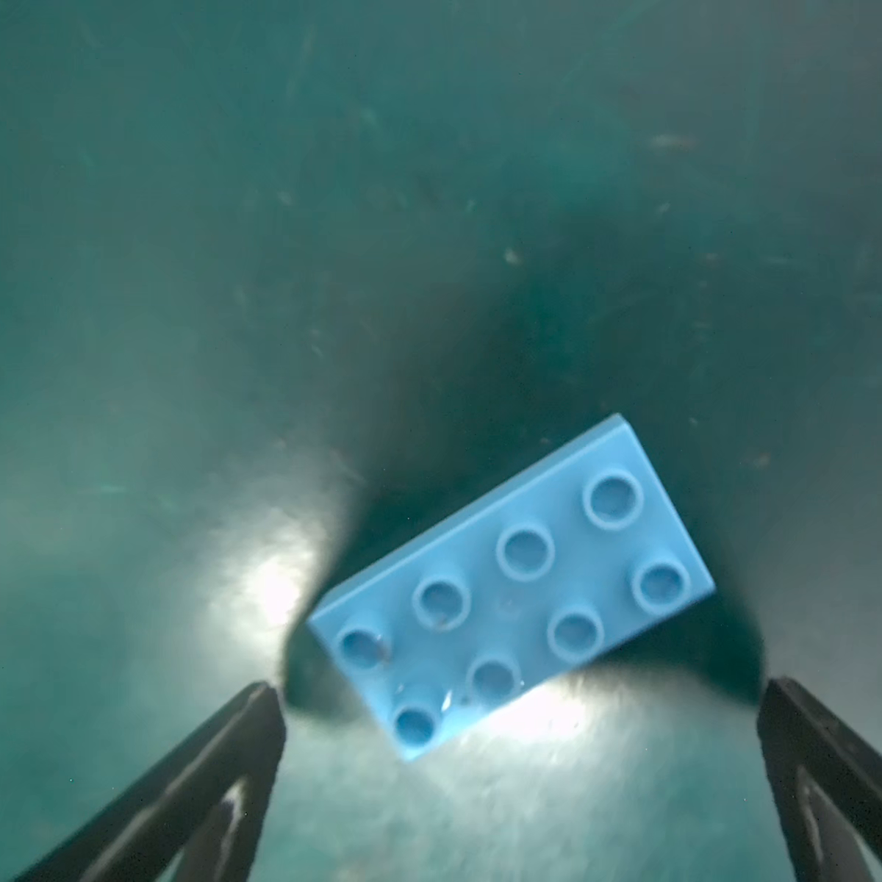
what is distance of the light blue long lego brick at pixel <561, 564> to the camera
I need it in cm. approximately 8.4 centimeters
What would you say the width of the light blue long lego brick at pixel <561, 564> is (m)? approximately 0.031 meters
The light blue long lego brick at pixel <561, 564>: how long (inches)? approximately 2.5 inches
